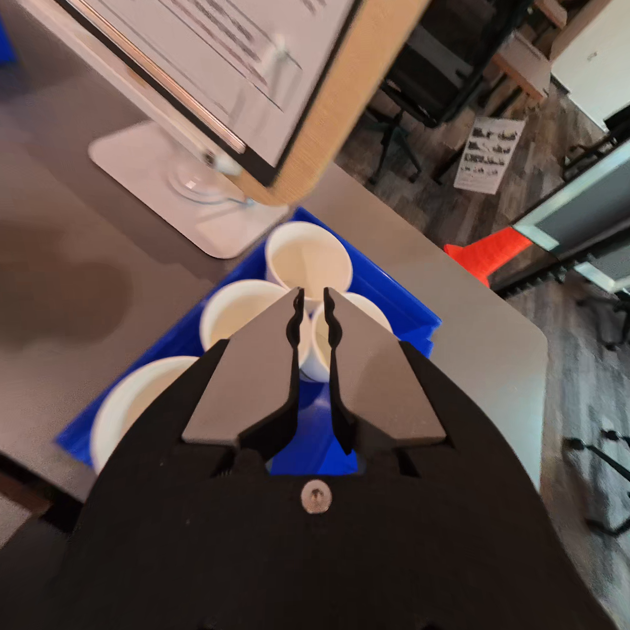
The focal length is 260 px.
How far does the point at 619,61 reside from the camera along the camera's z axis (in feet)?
12.891

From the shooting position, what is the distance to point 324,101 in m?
0.183

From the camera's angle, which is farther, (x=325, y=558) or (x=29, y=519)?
(x=29, y=519)

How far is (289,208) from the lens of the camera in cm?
42.4

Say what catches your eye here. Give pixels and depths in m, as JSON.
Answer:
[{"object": "orange cone", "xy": [487, 254], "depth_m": 1.581}]

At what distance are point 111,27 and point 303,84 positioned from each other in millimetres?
166

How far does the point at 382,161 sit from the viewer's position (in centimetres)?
173.6

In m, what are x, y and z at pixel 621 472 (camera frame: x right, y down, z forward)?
(1.620, 0.829, 1.395)

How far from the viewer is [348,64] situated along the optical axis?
0.168 metres

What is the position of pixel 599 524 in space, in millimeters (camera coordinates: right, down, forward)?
(1449, 1067, 1344)

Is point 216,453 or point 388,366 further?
point 388,366

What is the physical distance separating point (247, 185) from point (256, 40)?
93 mm

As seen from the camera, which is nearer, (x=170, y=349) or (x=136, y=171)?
(x=170, y=349)

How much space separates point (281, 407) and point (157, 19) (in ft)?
0.948

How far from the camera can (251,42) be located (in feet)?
0.589

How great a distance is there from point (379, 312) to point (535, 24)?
381.0 cm

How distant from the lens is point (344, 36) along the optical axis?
16.2 cm

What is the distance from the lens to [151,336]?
0.948 ft
